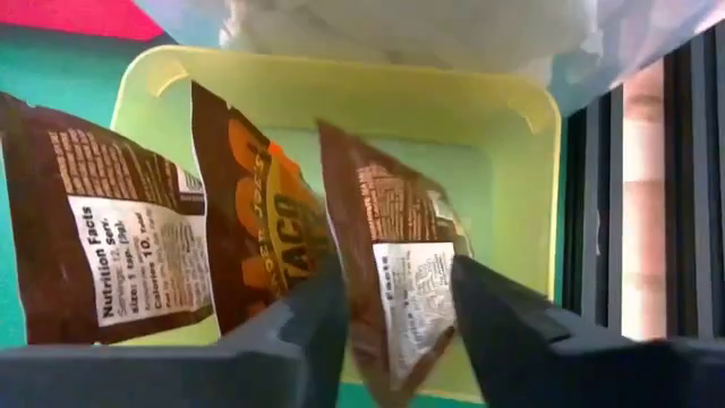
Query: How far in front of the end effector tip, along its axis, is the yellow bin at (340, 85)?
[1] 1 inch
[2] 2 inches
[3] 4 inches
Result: 3
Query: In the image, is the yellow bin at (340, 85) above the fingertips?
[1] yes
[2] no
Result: 1
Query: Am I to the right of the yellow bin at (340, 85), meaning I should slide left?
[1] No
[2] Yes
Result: 2
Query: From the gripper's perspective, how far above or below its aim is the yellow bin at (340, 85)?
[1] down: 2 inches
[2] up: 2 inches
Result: 2
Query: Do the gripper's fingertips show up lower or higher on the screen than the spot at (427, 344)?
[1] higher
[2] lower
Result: 1
